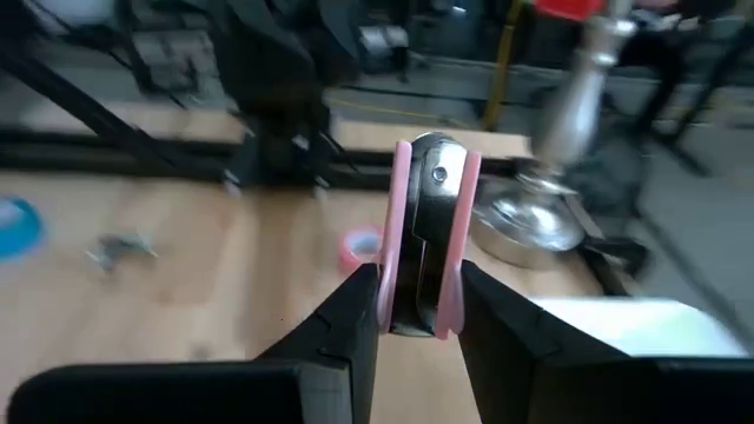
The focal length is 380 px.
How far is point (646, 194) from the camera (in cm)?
230.3
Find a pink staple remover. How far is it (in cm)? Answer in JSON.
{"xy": [436, 169], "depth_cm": 10.4}
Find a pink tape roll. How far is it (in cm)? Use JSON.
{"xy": [359, 246], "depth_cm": 42.1}
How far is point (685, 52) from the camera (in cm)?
239.9
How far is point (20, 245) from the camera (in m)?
0.368
